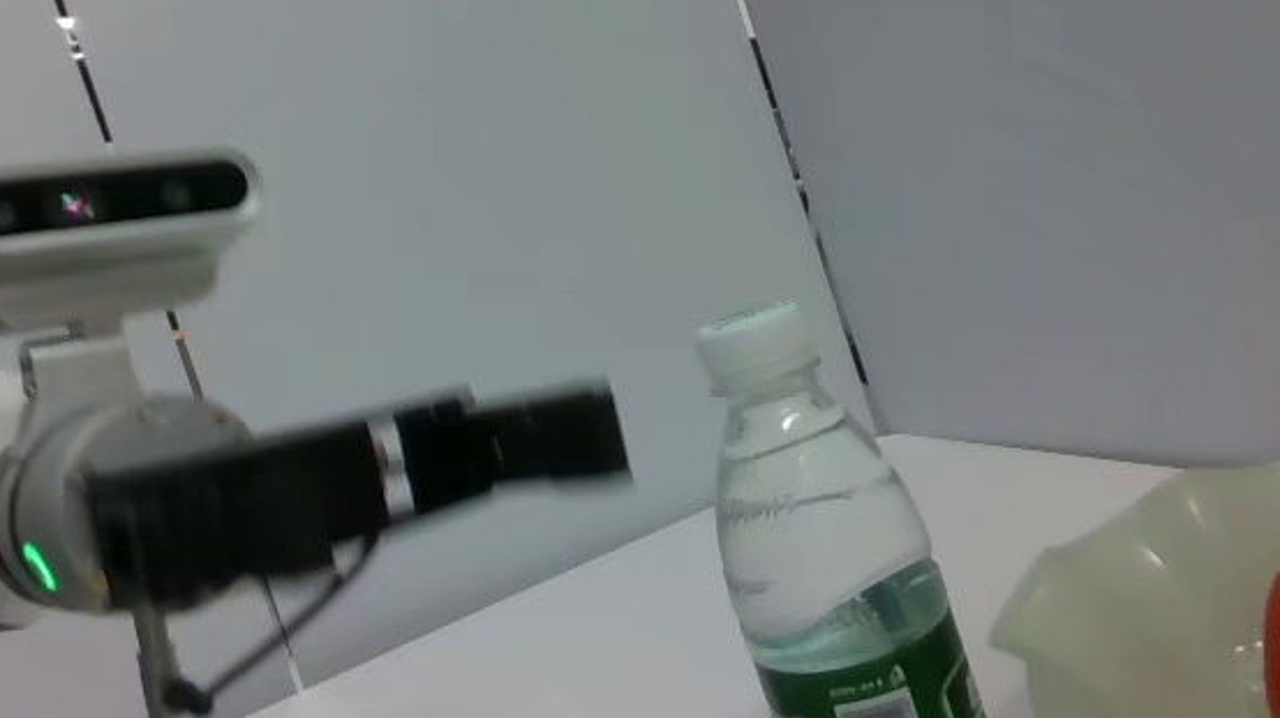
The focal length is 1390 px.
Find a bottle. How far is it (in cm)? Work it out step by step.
Pixel: (835, 585)
Edge pixels: (730, 596), (928, 533)
Size in the image = √((928 − 730)² + (596 − 533)²) = 208 px
True size ≈ 6.0 cm
Depth = focal length × true size ÷ size in the image = 1390 × 6.0 ÷ 208 = 40.1 cm
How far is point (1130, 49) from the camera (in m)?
0.647
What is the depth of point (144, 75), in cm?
80.9
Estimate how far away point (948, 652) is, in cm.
39.6
